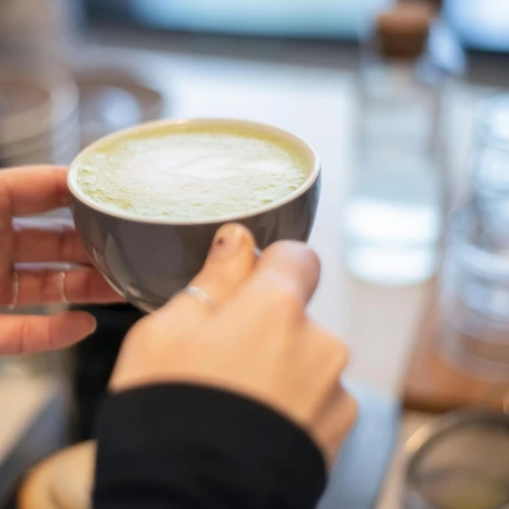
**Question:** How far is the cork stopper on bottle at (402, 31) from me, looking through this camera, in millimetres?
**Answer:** 1054

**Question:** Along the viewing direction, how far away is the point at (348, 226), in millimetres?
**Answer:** 1115

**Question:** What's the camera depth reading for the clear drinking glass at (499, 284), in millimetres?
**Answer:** 1014

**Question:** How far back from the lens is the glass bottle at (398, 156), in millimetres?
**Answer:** 1138

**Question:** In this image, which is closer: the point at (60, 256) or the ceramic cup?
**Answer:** ceramic cup

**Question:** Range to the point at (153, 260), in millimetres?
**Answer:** 632

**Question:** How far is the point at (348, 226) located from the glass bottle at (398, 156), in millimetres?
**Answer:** 75

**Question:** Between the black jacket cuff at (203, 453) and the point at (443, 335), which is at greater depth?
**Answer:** point at (443, 335)

